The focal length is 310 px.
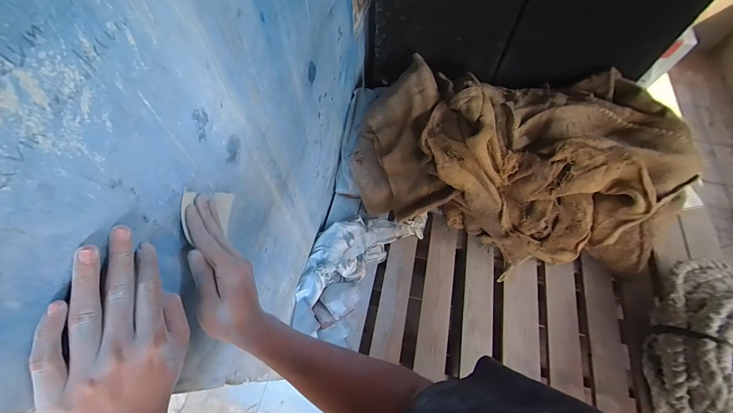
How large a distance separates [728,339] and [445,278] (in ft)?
1.99

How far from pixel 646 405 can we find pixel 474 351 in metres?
0.42

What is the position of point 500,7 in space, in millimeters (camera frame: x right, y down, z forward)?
(369, -548, 853)

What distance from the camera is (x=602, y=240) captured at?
790mm

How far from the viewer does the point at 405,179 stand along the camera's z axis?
0.90 meters

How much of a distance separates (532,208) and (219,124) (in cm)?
79.2

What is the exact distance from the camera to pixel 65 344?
0.23m

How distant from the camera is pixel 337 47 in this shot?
2.561 feet

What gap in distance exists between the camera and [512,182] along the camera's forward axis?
2.794 feet

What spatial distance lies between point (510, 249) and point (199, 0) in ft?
3.02

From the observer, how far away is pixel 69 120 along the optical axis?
0.22 meters

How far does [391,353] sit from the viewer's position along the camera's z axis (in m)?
0.82

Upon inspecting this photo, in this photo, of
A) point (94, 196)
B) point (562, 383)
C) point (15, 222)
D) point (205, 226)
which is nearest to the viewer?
point (15, 222)

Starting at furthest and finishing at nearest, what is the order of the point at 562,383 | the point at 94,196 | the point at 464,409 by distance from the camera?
the point at 562,383
the point at 464,409
the point at 94,196

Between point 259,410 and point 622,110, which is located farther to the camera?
point 259,410

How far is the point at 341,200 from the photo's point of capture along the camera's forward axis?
1.03 metres

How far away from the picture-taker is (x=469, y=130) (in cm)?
80.5

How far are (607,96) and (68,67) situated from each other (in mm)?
1141

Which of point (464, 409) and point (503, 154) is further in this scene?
point (503, 154)

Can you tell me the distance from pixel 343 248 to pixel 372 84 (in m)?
0.65

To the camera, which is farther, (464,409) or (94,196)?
(464,409)

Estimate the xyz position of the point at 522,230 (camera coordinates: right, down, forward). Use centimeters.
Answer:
(43.4, 6.6, 86.1)

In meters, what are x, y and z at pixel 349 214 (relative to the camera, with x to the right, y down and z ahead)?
(-0.055, 0.025, 1.008)
